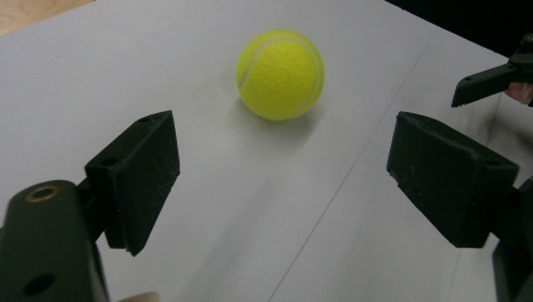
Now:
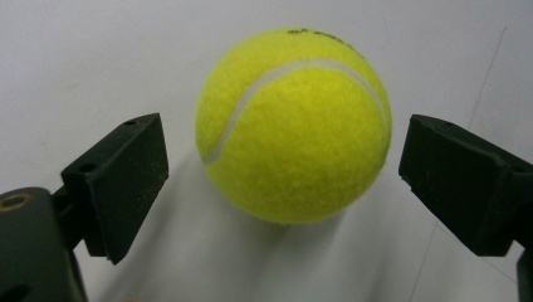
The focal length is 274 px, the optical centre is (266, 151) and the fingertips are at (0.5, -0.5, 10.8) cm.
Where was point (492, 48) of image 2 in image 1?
[416, 57]
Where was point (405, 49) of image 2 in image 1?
[355, 56]
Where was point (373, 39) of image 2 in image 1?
[335, 52]
